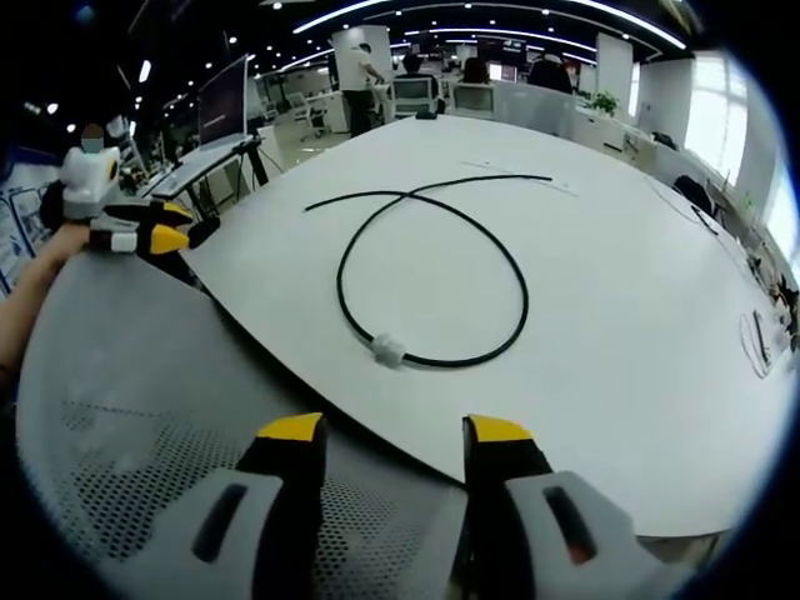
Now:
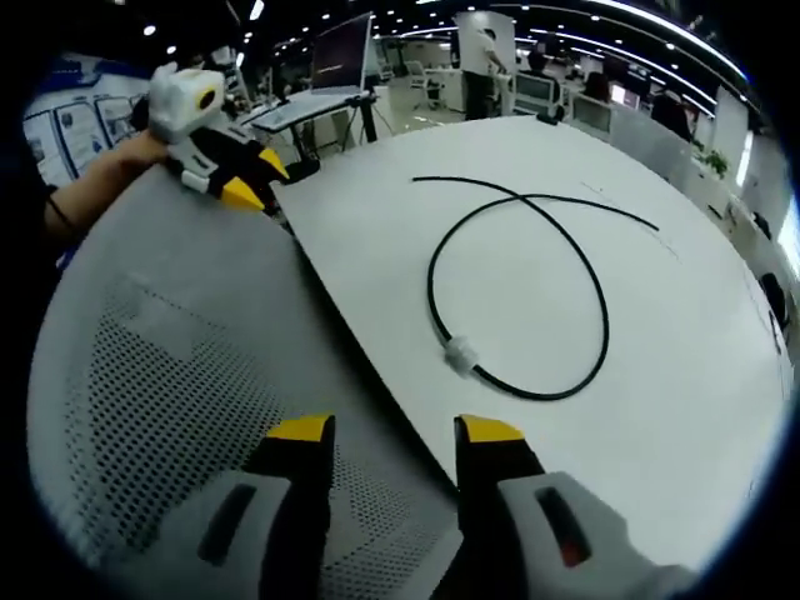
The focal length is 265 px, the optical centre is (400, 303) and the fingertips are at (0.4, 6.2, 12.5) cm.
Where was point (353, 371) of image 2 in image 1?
[298, 401]
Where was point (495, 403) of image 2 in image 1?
[431, 381]
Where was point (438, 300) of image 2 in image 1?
[352, 309]
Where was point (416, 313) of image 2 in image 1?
[336, 326]
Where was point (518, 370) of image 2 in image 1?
[443, 346]
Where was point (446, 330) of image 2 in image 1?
[367, 333]
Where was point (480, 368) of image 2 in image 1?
[410, 355]
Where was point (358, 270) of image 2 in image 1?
[273, 304]
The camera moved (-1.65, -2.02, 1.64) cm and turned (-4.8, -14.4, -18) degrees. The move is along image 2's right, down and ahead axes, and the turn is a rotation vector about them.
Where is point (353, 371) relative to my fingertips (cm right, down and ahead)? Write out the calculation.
In image 1: (298, 401)
Lens distortion: too large to triangulate
Depth by eye ≈ 26.0 cm
Right of the camera ≈ -4.8 cm
Down from the camera ≈ 6.9 cm
Offset = (right, down, depth) - fingertips = (-4.8, 6.9, 26.0) - (0.4, 6.2, 12.5) = (-5.2, 0.7, 13.5) cm
If I closed now, would that point be between the fingertips? no
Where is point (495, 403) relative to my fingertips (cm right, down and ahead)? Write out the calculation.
In image 1: (431, 381)
Lens distortion: too large to triangulate
Depth by eye ≈ 21.7 cm
Right of the camera ≈ 8.6 cm
Down from the camera ≈ 9.0 cm
Offset = (right, down, depth) - fingertips = (8.6, 9.0, 21.7) - (0.4, 6.2, 12.5) = (8.2, 2.8, 9.2) cm
If I closed now, would that point be between the fingertips? no
